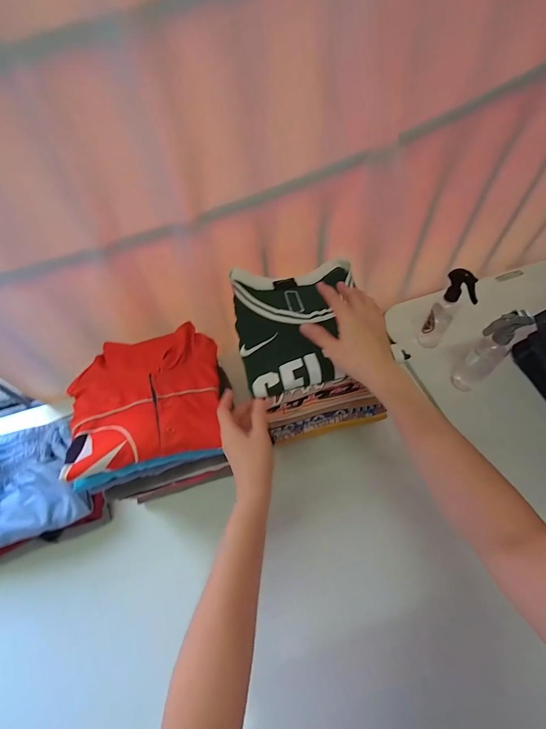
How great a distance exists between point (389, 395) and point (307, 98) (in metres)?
0.385

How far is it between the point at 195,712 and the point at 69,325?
0.571 m

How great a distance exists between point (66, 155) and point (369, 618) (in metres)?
0.745

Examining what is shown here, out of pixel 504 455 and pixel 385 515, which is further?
pixel 504 455

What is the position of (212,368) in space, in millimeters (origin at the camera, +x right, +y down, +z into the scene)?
(-98, 7, 515)

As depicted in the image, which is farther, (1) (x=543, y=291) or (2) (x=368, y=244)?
(1) (x=543, y=291)

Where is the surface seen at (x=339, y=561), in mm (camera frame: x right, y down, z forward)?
(106, 313, 509)

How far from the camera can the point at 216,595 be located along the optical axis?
0.933ft

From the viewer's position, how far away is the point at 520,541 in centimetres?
28.2

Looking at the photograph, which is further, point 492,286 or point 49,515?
point 492,286

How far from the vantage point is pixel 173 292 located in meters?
0.580

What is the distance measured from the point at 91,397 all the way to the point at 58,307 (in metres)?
0.198

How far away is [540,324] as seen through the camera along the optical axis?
62.6 cm

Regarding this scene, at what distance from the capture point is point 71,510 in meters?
0.517

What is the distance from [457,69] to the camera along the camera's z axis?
442 millimetres

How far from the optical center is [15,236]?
16.61 inches

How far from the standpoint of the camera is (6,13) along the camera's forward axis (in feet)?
0.992

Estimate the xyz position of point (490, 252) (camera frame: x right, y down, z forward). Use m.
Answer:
(0.538, -0.277, 0.788)

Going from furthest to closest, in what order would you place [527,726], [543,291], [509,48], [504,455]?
1. [543,291]
2. [504,455]
3. [509,48]
4. [527,726]

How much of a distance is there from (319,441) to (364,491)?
10.9cm

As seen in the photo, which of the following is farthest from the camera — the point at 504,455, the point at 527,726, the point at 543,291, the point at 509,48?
the point at 543,291

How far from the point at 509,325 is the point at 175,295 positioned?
567 mm

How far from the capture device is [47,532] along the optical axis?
50.9cm
